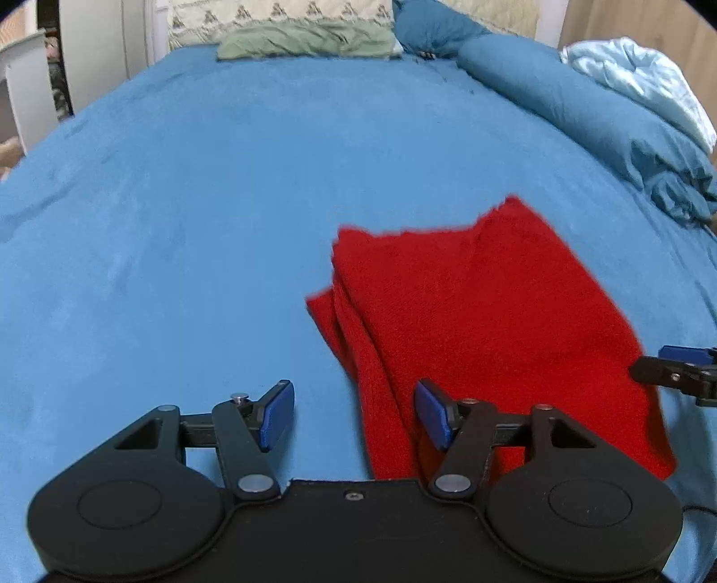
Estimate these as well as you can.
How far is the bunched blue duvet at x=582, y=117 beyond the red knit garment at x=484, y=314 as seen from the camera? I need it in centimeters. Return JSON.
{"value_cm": 30.7}
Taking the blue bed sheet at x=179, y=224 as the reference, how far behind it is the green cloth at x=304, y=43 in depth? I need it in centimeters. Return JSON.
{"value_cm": 57.0}
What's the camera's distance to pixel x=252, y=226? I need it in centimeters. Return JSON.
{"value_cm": 24.5}
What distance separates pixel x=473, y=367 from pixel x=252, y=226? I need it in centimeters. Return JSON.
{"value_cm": 19.0}
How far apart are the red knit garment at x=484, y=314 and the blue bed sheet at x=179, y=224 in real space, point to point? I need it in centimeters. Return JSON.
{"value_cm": 24.0}
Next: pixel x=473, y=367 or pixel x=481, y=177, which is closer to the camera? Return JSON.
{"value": "pixel x=473, y=367"}
